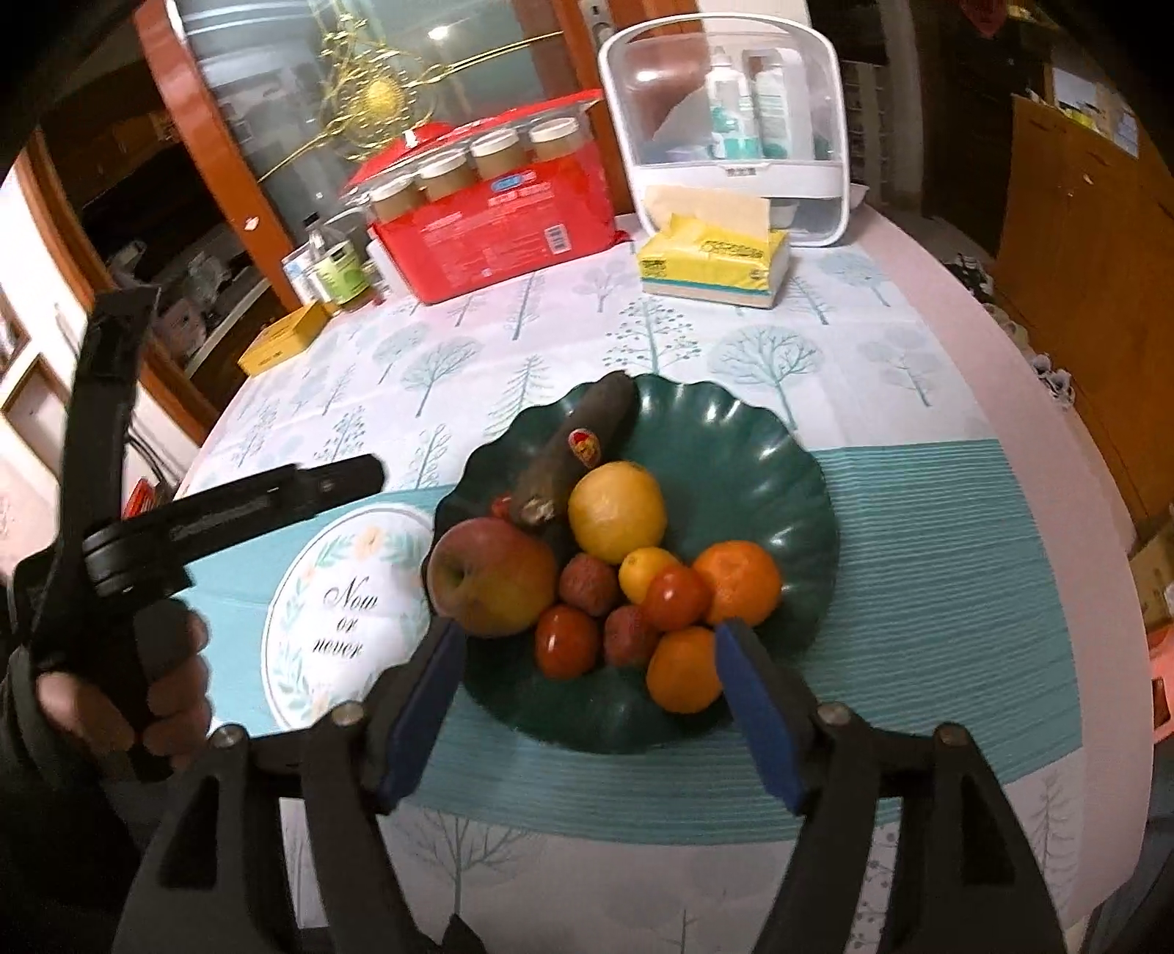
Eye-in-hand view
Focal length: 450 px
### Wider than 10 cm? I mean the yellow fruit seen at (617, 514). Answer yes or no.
no

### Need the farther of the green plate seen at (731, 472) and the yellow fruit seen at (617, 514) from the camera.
the green plate

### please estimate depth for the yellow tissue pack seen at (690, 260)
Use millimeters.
365 mm

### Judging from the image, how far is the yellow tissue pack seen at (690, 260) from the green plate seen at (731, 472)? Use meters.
0.228 m

